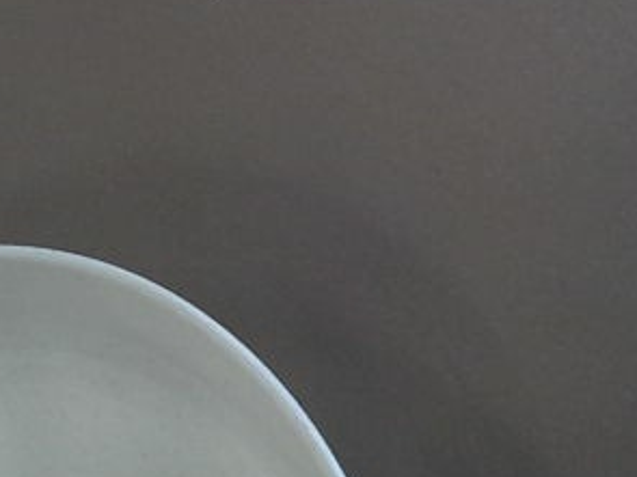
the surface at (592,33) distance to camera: 218 millimetres
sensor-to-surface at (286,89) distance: 238 millimetres
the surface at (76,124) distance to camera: 253 millimetres
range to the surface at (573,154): 213 millimetres
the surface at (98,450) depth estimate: 227 millimetres
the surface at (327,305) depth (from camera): 221 millimetres
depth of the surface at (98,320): 222 millimetres
